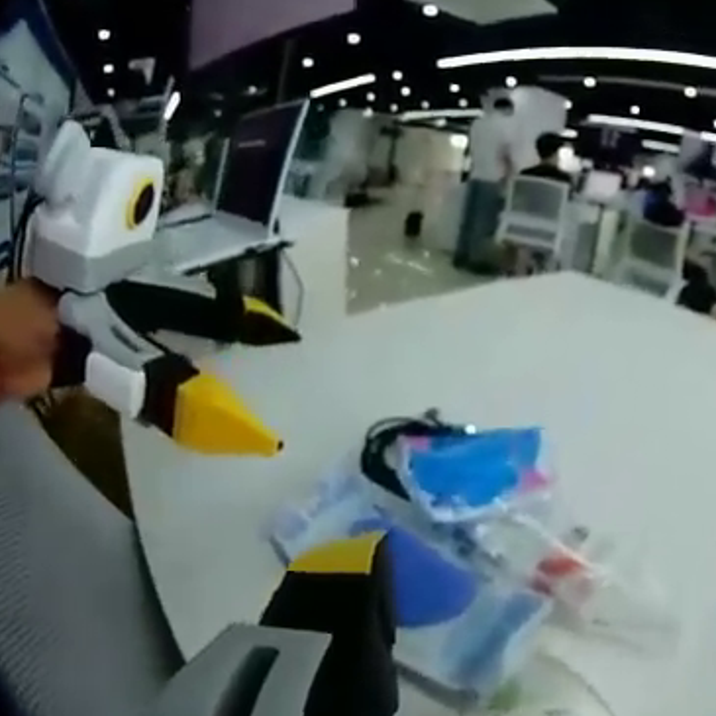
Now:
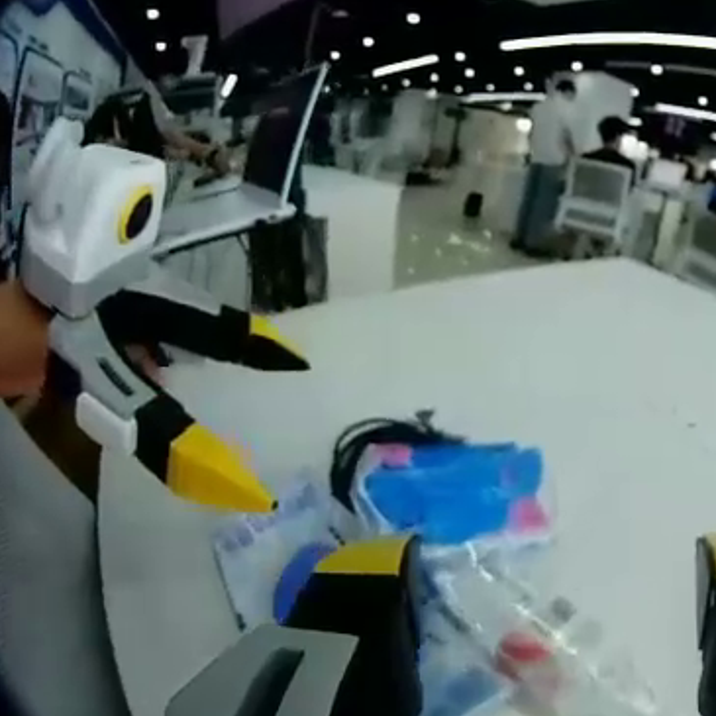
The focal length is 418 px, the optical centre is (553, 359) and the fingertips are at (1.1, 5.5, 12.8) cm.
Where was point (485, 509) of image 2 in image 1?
[500, 477]
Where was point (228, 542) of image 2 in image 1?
[286, 531]
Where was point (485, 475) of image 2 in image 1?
[495, 452]
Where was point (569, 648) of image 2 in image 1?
[592, 557]
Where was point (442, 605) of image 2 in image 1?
[482, 552]
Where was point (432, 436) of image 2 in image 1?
[442, 428]
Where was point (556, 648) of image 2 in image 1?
[581, 560]
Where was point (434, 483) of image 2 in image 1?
[455, 460]
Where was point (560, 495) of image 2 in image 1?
[559, 463]
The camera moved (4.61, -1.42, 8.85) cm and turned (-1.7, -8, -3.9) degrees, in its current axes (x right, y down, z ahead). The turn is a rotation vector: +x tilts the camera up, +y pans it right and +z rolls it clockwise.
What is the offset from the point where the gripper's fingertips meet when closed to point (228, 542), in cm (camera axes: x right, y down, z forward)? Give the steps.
Same point in image 1: (286, 531)
Lens distortion: too large to triangulate
Depth by eye ≈ 20.7 cm
Right of the camera ≈ -23.1 cm
Down from the camera ≈ 13.0 cm
From the fingertips = (right, down, depth) − fingertips = (-23.1, 13.0, 20.7) − (1.1, 5.5, 12.8) = (-24.2, 7.5, 7.9) cm
Between the fingers? no
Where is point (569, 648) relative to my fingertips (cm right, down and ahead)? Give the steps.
Same point in image 1: (592, 557)
Lens distortion: too large to triangulate
Depth by eye ≈ 17.4 cm
Right of the camera ≈ 0.8 cm
Down from the camera ≈ 14.6 cm
From the fingertips = (right, down, depth) − fingertips = (0.8, 14.6, 17.4) − (1.1, 5.5, 12.8) = (-0.3, 9.1, 4.6) cm
Between the fingers? no
